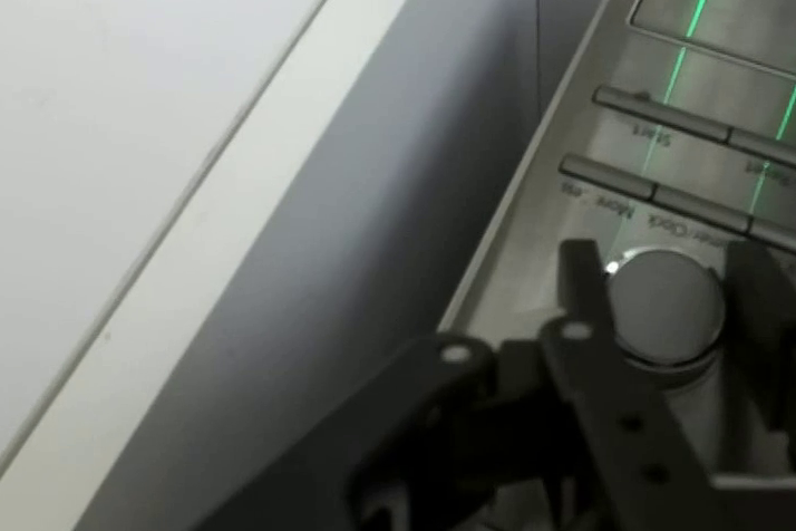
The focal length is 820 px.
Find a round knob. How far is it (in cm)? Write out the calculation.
Position in the image: (665, 290)
Edge pixels: (658, 249), (681, 384)
Span in the image = √((681 − 658)² + (384 − 249)²) = 137 px
Actual span ≈ 2.8 cm
Distance from the camera = focal length × actual span / span in the image = 820 × 2.8 / 137 = 16.8 cm
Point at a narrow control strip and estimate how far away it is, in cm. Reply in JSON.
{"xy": [610, 97], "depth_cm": 20.9}
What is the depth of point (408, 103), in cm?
23.6
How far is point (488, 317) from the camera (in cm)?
18.5
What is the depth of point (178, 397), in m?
0.174
